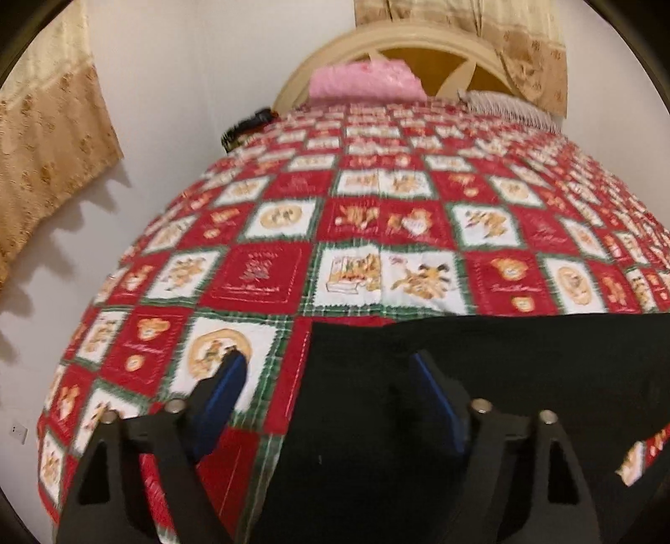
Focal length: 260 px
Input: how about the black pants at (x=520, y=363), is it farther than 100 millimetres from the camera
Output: Yes
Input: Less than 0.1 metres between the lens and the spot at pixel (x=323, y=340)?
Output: No
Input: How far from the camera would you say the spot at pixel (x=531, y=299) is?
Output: It's about 17.5 centimetres away.
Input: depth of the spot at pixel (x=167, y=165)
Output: I'd say 113.0 centimetres.
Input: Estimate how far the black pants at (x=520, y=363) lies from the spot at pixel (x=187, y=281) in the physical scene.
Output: Somewhere around 31.1 centimetres.
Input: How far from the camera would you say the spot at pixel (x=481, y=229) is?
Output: Approximately 24.3 centimetres.
